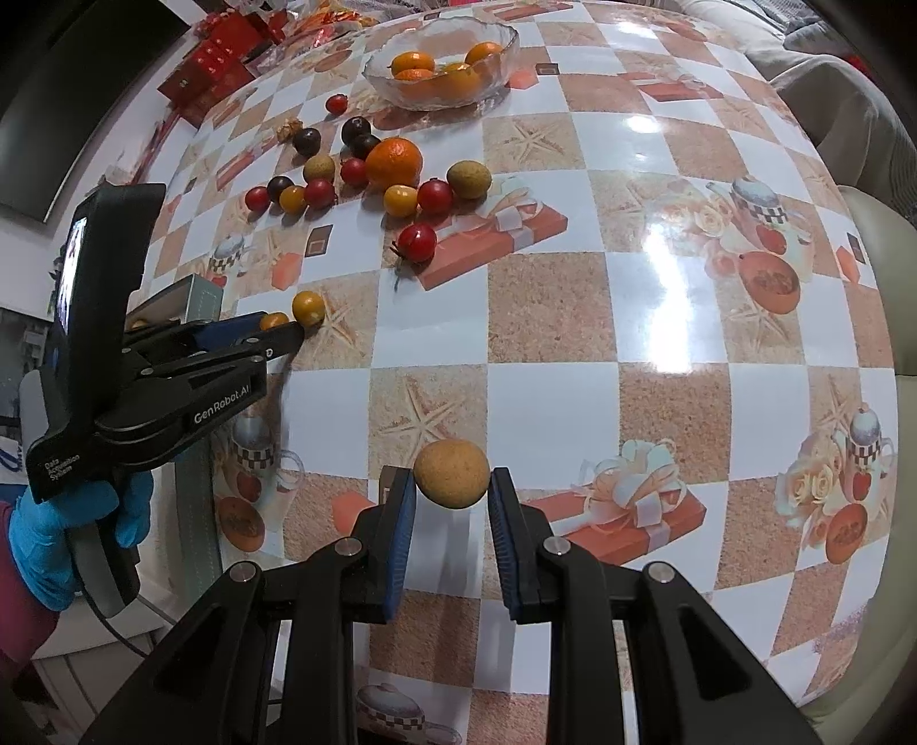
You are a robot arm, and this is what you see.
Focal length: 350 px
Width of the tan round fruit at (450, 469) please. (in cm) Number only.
2.5
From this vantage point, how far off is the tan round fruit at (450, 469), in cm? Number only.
11.2
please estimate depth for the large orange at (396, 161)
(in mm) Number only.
185
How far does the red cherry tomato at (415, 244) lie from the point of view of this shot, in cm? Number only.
18.4
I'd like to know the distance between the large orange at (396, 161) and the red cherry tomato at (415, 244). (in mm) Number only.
63
